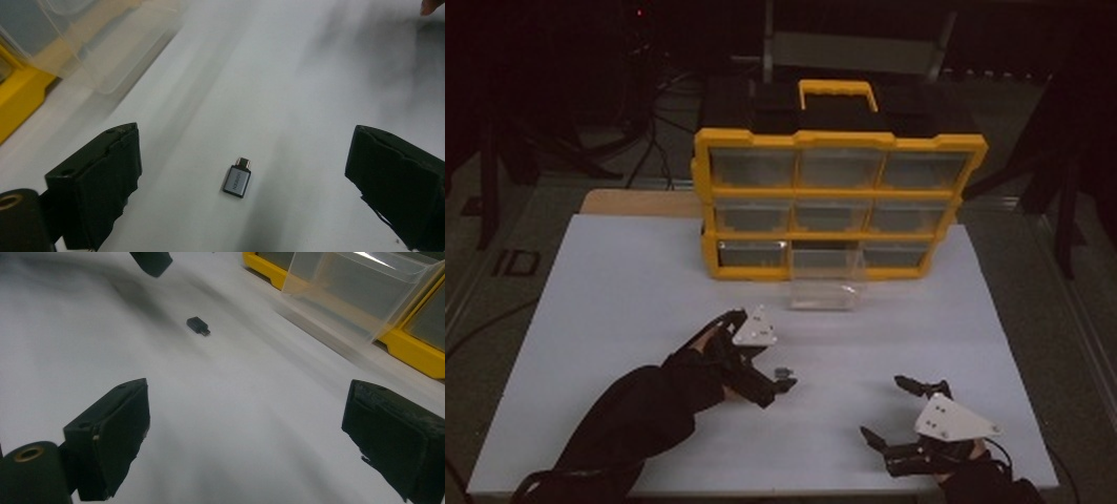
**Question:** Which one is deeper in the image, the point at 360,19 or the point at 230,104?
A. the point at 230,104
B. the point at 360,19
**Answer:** B

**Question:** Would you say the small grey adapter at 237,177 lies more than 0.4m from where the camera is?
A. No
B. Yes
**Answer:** A

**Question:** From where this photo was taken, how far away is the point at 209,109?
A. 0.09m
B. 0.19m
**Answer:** B

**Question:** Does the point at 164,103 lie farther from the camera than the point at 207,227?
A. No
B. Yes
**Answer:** B

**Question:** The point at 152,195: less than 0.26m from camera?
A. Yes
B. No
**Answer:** A

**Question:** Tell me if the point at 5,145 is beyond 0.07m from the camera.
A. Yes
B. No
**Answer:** A

